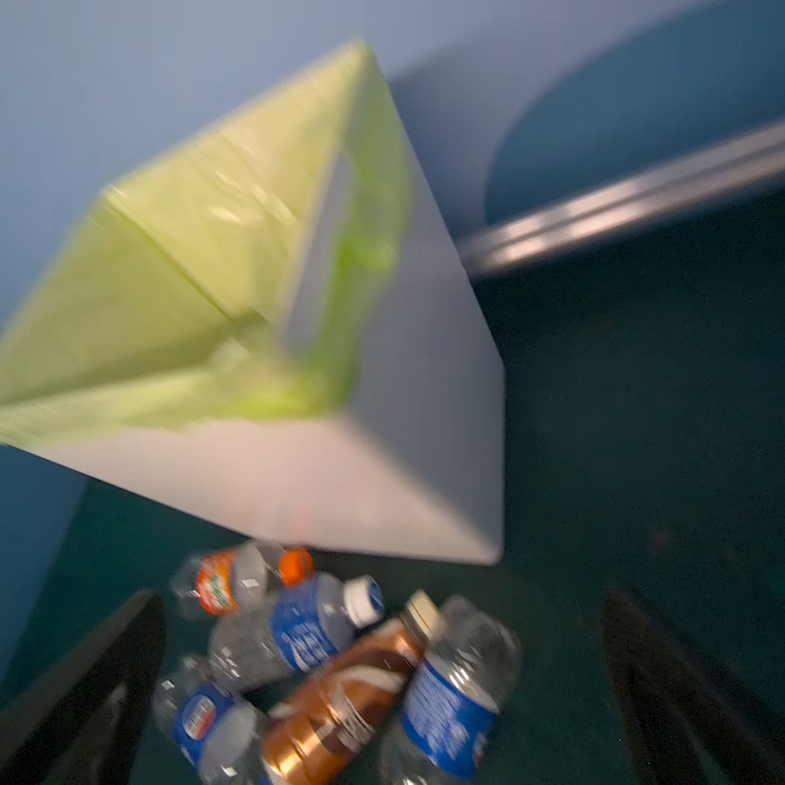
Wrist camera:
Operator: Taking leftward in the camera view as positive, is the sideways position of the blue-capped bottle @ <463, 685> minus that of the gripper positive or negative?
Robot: negative
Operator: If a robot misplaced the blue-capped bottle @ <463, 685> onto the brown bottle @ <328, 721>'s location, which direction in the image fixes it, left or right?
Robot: right
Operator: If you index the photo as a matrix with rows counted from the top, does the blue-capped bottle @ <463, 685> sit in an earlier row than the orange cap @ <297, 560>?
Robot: no
